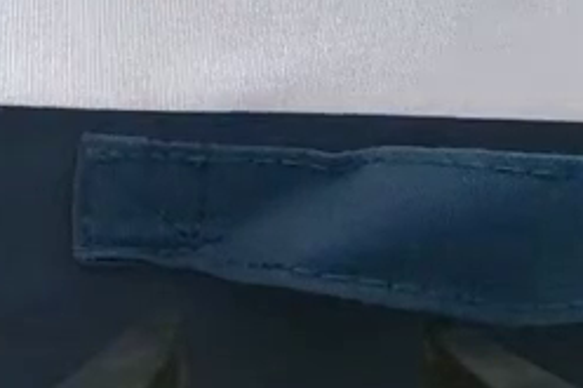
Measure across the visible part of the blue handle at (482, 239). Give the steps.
Real span ~ 2.6 cm
Edge pixels: (481, 323), (485, 151)
Span in the image = sqrt((485 - 481)**2 + (323 - 151)**2) = 172 px
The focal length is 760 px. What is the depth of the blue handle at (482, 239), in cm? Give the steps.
Distance = focal length * real span / span in the image = 760 * 2.6 / 172 = 11.5 cm
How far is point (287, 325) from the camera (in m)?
0.118
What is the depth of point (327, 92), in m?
0.102
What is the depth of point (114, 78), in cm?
10.0
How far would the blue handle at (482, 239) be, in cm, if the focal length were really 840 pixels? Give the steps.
Distance = focal length * real span / span in the image = 840 * 2.6 / 172 = 12.7 cm
